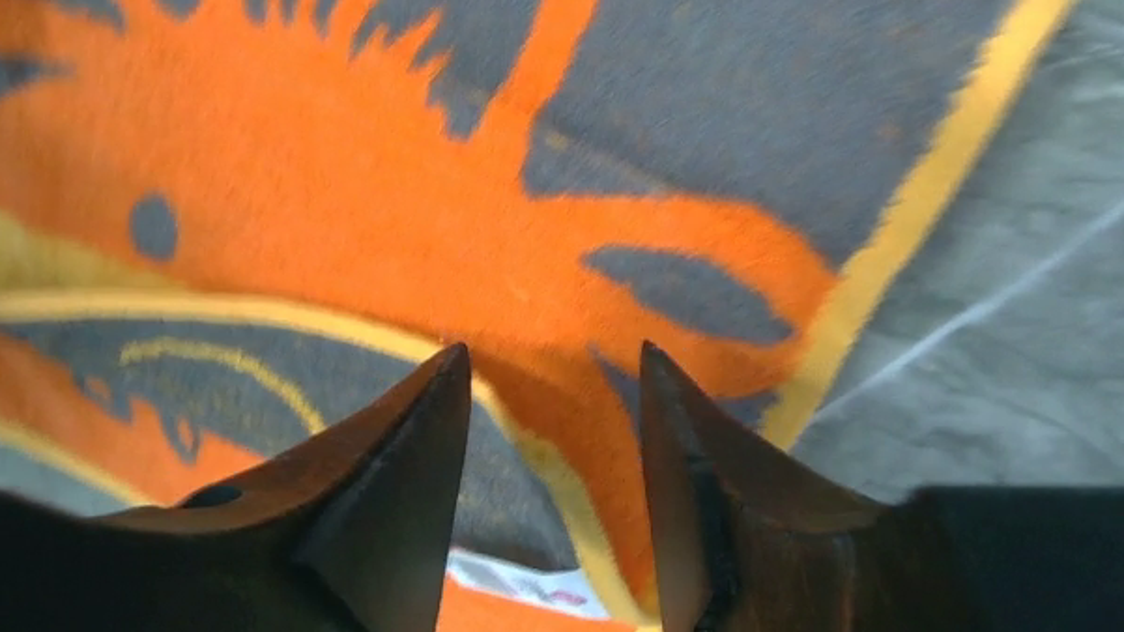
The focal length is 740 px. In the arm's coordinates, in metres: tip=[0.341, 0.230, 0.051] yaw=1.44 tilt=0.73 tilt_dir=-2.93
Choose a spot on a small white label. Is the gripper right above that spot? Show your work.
Small white label: pixel (565, 593)
Where the gripper would land: (593, 324)
Offset right in the image: about -0.004 m
Offset up in the image: about -0.067 m
Image right, in the arm's axes = (cos(yaw), sin(yaw)) = (cos(1.44), sin(1.44)) = (0.130, 0.991)
Image up, in the arm's axes = (-sin(yaw), cos(yaw)) = (-0.991, 0.130)
Move = offset right * image right + offset up * image up = -0.004 * (0.130, 0.991) + (-0.067) * (-0.991, 0.130) = (0.066, -0.013) m
Goal = tip + move = (0.341, 0.230) + (0.066, -0.013) = (0.407, 0.217) m
Length of the move = sqrt(0.066^2 + (-0.013)^2) = 0.067 m
Lined up (within 0.02 m)? 0.067 >= 0.02, so no
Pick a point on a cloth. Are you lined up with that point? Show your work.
Cloth: pixel (548, 98)
Where the gripper would land: (593, 324)
Offset right in the image: about -0.012 m
Offset up in the image: about 0.053 m
Image right, in the arm's axes = (cos(yaw), sin(yaw)) = (cos(1.44), sin(1.44)) = (0.130, 0.991)
Image up, in the arm's axes = (-sin(yaw), cos(yaw)) = (-0.991, 0.130)
Move = offset right * image right + offset up * image up = -0.012 * (0.130, 0.991) + 0.053 * (-0.991, 0.130) = (-0.054, -0.005) m
Goal = tip + move = (0.341, 0.230) + (-0.054, -0.005) = (0.287, 0.225) m
Length of the move = sqrt((-0.054)^2 + (-0.005)^2) = 0.054 m
Lined up (within 0.02 m)? 0.054 >= 0.02, so no
